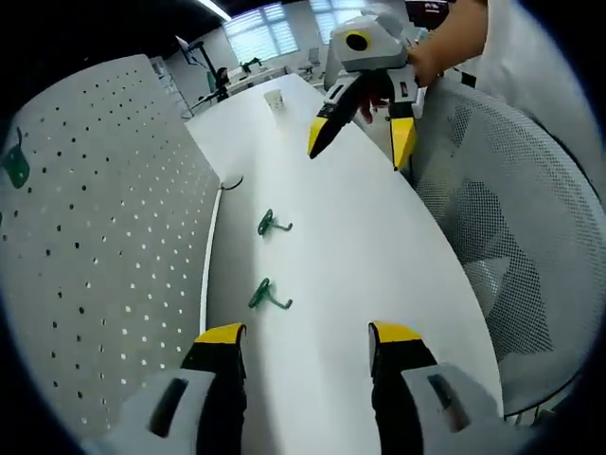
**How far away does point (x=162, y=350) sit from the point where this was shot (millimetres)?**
Estimated at 148 mm.

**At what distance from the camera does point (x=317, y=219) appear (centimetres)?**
29.7 cm.

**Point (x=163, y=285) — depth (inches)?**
7.5 in.

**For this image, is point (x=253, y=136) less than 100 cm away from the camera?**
Yes

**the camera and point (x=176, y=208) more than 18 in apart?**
No

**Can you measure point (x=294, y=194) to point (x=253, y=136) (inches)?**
Somewhere around 13.8 in.

